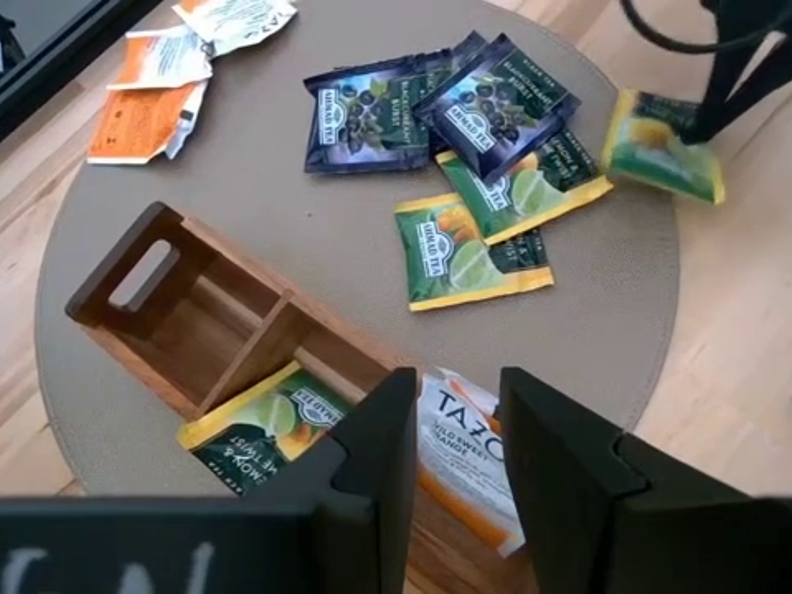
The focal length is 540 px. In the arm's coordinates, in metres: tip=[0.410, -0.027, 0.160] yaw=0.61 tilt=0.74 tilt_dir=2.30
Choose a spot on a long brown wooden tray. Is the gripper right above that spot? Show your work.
Long brown wooden tray: pixel (228, 388)
Spot straight below the gripper: (467, 450)
Offset right in the picture ≈ -0.109 m
Offset up in the picture ≈ 0.031 m
Picture right, in the arm's axes = (cos(yaw), sin(yaw)) = (cos(0.61), sin(0.61)) = (0.820, 0.573)
Picture up, in the arm's axes = (-sin(yaw), cos(yaw)) = (-0.573, 0.820)
Move = offset right × picture right + offset up × picture up = -0.109 × (0.820, 0.573) + 0.031 × (-0.573, 0.820) = (-0.107, -0.037) m
New position = tip + move = (0.410, -0.027) + (-0.107, -0.037) = (0.303, -0.064) m
Length of the move = √((-0.107)² + (-0.037)²) = 0.113 m
Lined up (within 0.02 m)? 0.113 ≥ 0.02, so no
